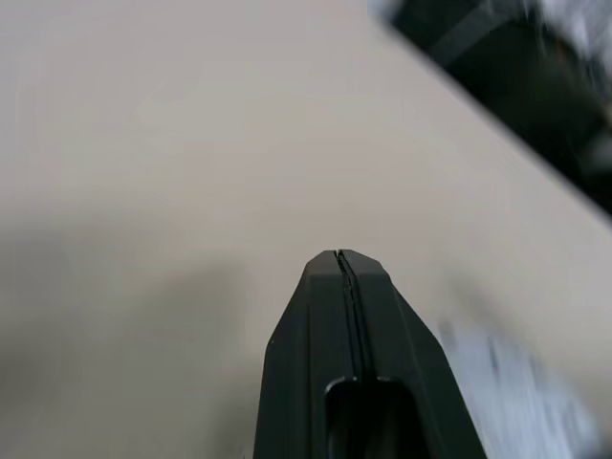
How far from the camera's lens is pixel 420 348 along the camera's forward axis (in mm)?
63

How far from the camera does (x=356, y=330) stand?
64mm

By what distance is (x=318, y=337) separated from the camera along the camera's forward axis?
0.064m

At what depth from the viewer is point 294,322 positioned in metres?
0.069

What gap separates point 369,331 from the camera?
6.4cm

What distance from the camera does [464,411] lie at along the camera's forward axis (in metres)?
0.056

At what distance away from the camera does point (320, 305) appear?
0.225 feet

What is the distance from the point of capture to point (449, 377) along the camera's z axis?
2.36 inches
